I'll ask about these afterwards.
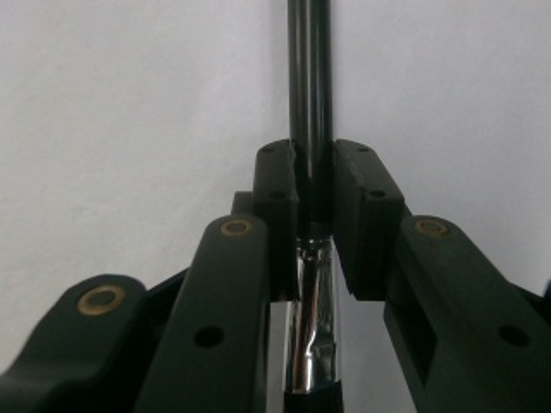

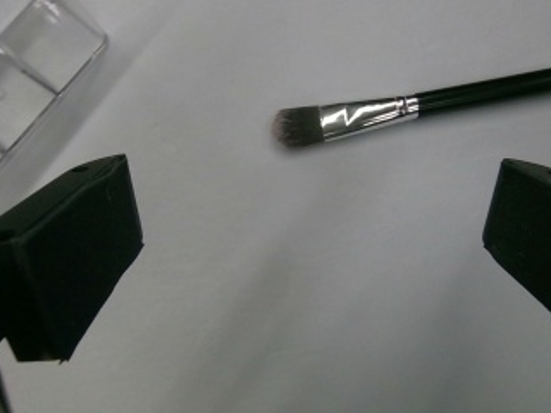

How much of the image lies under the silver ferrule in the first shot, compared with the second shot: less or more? less
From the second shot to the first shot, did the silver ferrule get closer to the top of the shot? no
